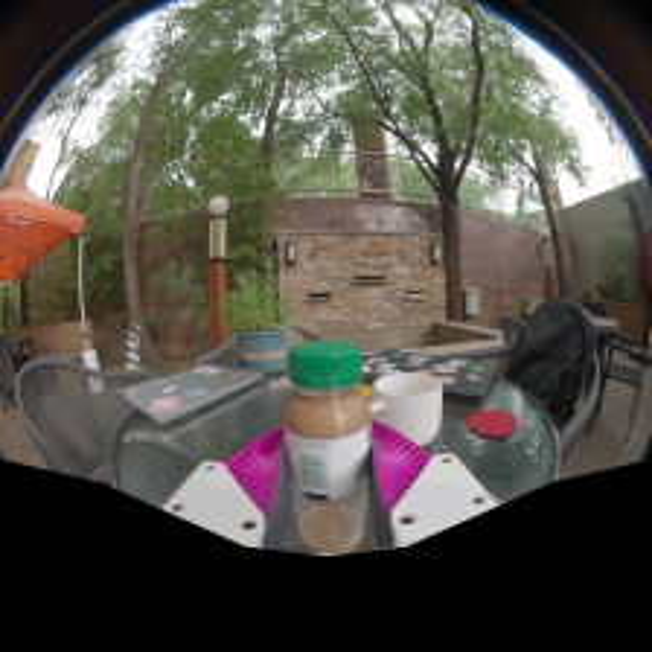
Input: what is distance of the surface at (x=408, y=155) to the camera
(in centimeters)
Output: 339.3 centimeters
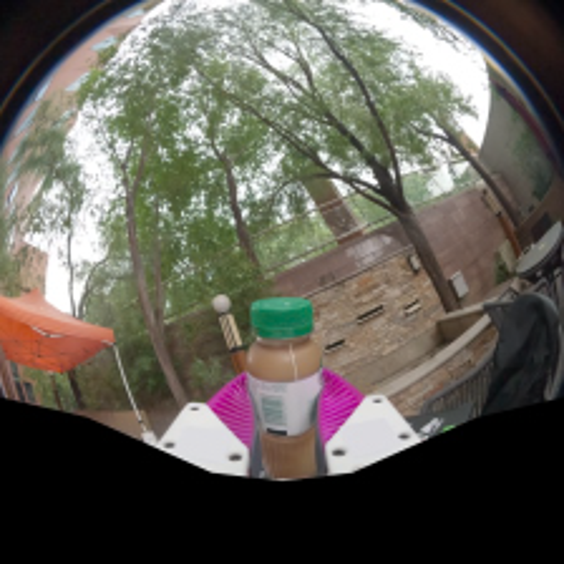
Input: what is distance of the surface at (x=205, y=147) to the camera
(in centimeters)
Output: 337.2 centimeters
